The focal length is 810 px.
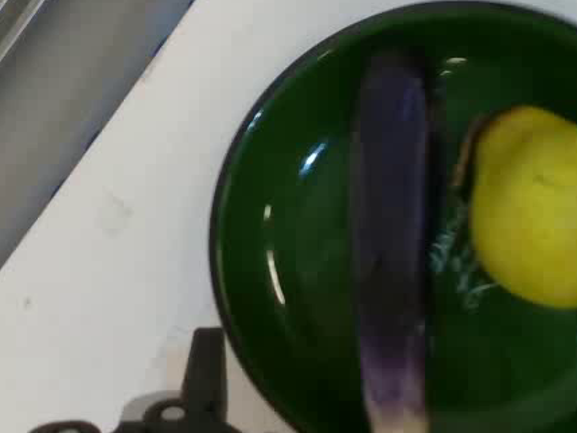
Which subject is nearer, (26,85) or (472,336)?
(472,336)

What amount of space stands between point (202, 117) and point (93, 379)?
15.2 centimetres

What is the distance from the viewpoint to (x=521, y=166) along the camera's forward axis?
273mm

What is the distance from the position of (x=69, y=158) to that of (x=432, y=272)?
0.913ft

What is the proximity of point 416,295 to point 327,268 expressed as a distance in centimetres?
6.0

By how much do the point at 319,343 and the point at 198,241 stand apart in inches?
3.40

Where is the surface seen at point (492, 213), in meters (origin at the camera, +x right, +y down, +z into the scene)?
(0.070, -0.001, 0.283)

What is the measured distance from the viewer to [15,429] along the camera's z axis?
437 millimetres

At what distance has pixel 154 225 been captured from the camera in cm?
43.5

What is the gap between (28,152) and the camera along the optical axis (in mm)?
516

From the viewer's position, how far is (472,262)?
14.92 inches

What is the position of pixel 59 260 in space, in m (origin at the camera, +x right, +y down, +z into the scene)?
(-0.126, 0.024, 0.446)

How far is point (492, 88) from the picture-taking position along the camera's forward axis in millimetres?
381

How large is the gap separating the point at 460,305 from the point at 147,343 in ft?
0.531

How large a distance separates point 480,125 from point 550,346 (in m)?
0.102

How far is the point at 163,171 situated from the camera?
1.438 feet

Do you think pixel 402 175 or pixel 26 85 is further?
pixel 26 85

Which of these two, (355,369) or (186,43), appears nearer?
(355,369)

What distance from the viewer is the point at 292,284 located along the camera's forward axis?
0.399 meters

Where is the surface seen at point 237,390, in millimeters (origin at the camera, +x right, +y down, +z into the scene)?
(-26, 87, 409)

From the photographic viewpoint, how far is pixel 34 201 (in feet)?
1.768
